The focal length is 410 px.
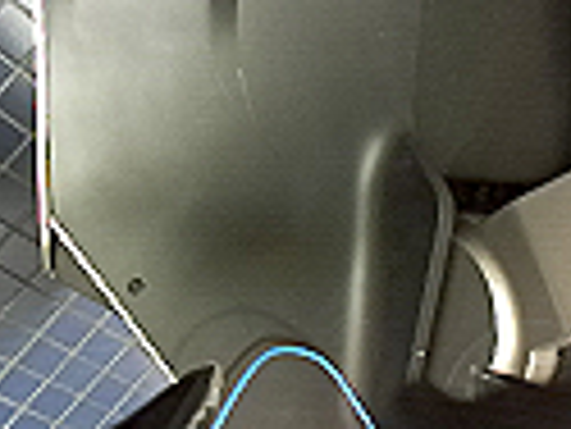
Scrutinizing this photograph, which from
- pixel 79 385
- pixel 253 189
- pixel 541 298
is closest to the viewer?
pixel 541 298

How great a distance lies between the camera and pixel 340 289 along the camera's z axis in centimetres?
27.8

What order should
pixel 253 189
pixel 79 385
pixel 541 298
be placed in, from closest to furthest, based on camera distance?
1. pixel 541 298
2. pixel 253 189
3. pixel 79 385

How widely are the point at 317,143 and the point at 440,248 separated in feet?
0.321

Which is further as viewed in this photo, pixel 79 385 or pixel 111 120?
pixel 79 385

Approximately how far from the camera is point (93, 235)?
224 mm

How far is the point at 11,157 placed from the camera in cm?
46.6

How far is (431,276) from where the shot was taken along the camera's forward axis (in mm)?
247

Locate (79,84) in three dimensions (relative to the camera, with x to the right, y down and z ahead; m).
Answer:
(-0.108, -0.068, 0.212)

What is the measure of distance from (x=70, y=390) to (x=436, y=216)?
561 mm

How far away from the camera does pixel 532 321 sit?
20.9cm

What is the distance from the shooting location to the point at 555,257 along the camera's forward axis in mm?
204

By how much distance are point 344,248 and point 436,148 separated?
0.398 feet

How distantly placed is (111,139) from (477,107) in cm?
27.8

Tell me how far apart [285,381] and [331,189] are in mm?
133

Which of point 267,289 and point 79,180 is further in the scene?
point 267,289

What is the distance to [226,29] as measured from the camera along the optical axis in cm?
23.3

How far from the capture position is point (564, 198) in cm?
20.3

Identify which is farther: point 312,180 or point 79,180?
point 312,180

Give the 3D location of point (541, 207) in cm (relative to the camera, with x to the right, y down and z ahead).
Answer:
(13.0, -0.3, 21.1)

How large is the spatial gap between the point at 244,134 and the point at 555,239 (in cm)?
17.3

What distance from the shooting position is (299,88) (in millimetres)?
252

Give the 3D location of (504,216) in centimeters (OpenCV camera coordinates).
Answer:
(12.0, 0.1, 22.7)
